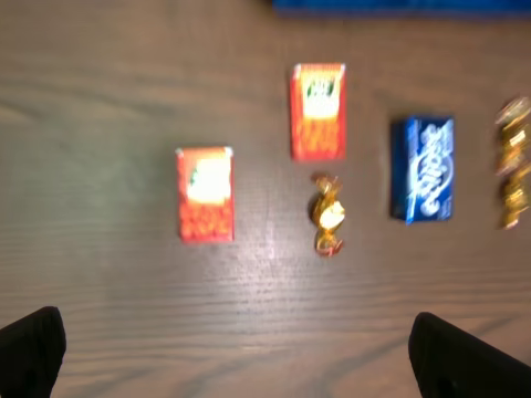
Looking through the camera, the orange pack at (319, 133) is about 266 millimetres away.
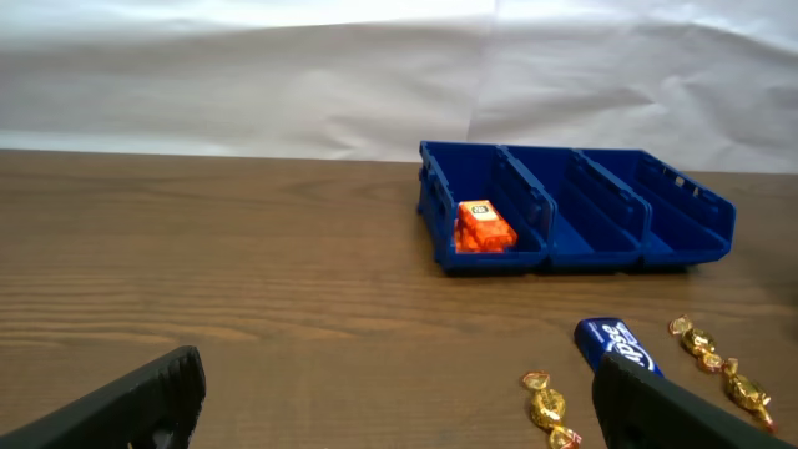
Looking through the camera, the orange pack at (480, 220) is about 403 millimetres away.
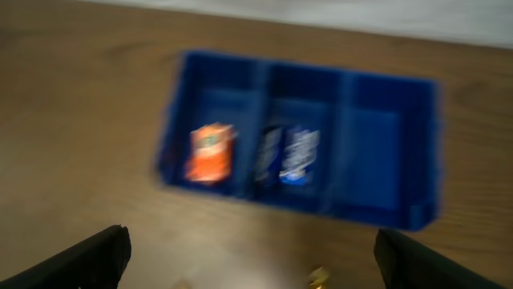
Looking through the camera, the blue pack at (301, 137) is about 335 millimetres away.
